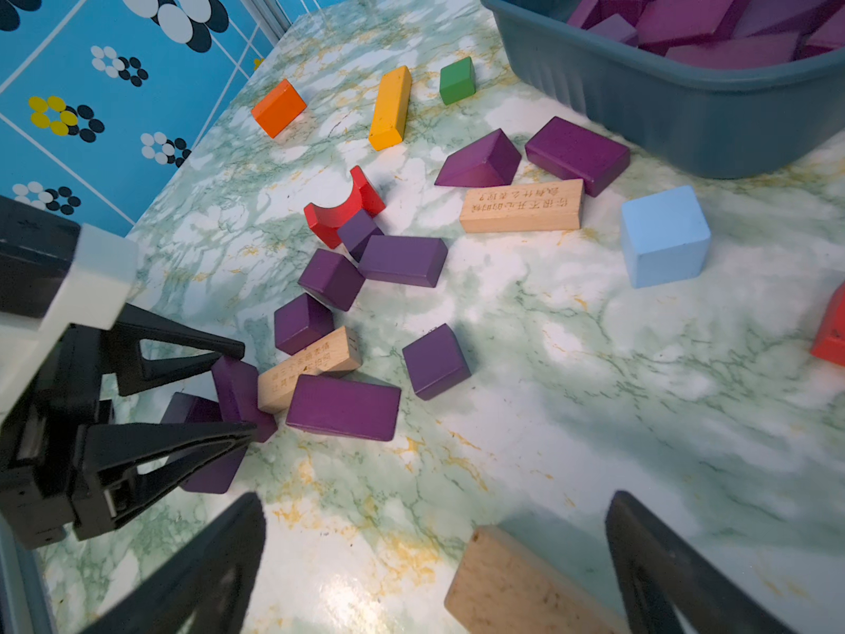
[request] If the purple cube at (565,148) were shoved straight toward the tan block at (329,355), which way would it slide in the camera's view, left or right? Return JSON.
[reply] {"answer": "left"}
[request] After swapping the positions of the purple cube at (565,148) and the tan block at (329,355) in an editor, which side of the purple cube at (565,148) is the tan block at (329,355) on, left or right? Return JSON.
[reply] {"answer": "right"}
